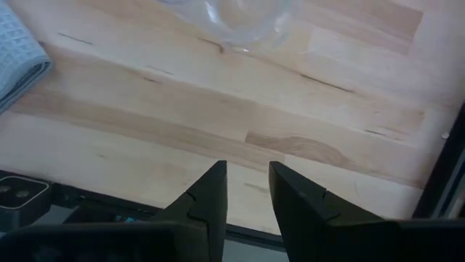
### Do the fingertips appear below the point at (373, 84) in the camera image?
Yes

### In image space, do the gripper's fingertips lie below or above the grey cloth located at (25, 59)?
Below

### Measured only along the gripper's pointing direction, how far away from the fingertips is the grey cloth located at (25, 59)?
118mm

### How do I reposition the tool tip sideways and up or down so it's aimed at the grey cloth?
Left 192mm / up 41mm

